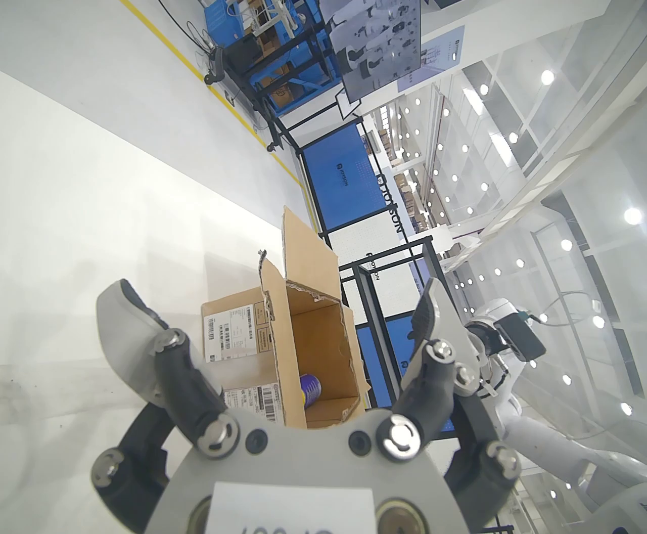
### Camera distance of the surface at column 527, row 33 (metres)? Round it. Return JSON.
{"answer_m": 2.7}

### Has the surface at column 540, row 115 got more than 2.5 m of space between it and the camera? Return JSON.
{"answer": true}

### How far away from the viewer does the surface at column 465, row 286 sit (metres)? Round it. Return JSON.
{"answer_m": 6.4}

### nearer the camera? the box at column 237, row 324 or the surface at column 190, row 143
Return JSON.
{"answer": "box at column 237, row 324"}

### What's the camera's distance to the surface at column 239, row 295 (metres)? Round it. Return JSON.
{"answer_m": 0.4}

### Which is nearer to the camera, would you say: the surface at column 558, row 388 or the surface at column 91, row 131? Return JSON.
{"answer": "surface at column 91, row 131"}

